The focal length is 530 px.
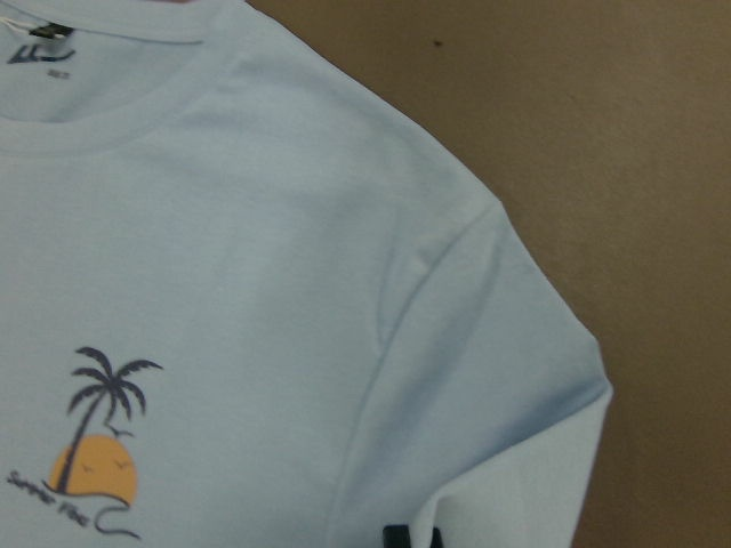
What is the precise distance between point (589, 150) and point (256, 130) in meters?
0.15

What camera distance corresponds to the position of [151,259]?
0.24 m

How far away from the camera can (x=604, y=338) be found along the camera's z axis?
219mm

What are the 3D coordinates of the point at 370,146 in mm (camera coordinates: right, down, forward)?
(2, -59, 246)

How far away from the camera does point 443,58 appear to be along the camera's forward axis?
25.5 centimetres

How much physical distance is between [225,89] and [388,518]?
20.6cm

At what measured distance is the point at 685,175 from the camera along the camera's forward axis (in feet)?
0.77

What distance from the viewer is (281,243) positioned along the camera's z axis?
0.24 metres

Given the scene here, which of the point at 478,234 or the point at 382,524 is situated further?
the point at 478,234

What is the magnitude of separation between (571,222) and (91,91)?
0.24 metres

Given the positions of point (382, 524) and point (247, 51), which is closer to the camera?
point (382, 524)

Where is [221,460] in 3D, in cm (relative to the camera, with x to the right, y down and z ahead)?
(-6.0, 7.7, 21.7)

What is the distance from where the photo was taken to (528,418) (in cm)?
20.3

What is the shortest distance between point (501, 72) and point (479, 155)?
0.04m

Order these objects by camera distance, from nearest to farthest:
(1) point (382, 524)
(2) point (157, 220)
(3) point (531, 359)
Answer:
(1) point (382, 524) < (3) point (531, 359) < (2) point (157, 220)

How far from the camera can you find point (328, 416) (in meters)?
0.22

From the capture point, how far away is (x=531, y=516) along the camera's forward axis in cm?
18.3

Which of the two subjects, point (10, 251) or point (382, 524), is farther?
point (10, 251)

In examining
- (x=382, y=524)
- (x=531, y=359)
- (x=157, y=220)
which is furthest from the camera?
(x=157, y=220)

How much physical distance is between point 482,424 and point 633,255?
0.325ft

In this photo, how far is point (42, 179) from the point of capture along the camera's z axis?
25.2cm

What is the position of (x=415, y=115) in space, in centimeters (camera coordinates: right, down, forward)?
(2.3, -7.4, 24.9)

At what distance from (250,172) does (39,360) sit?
0.12 m
